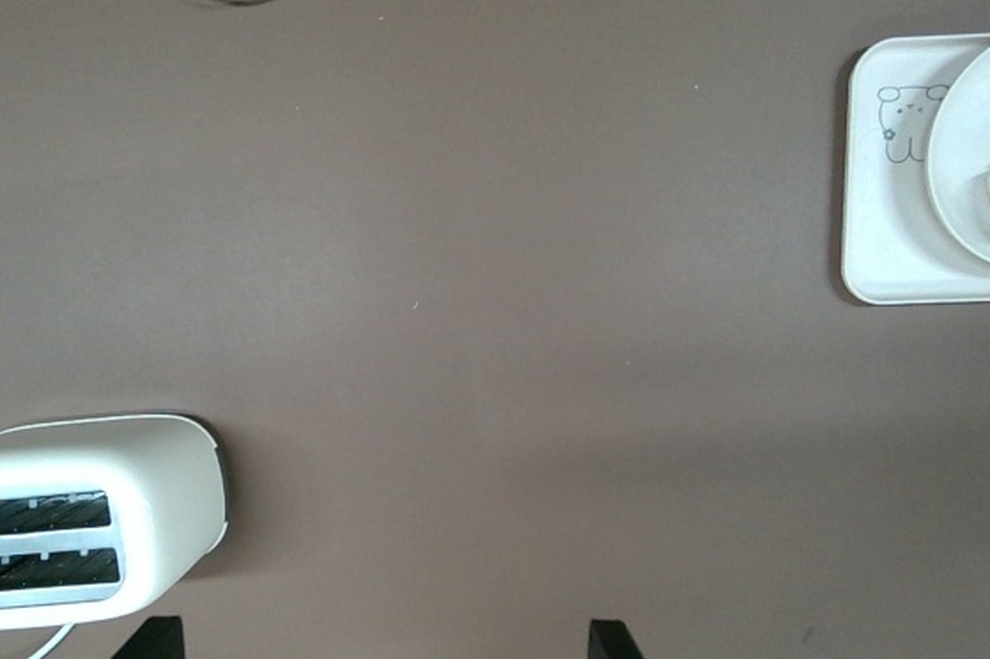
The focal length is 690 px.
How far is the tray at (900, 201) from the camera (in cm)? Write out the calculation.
Real size ≈ 22.0 cm
Opposite edges: (915, 38), (915, 302)
Apparent size = 302 − 38 = 264 px
Distance = focal length × real size / apparent size = 690 × 22.0 / 264 = 57.5 cm
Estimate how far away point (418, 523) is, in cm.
63.1
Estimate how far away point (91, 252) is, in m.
0.604
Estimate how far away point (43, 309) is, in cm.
61.1
